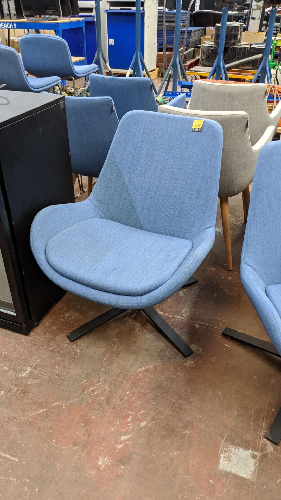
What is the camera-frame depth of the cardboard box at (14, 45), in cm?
606.6
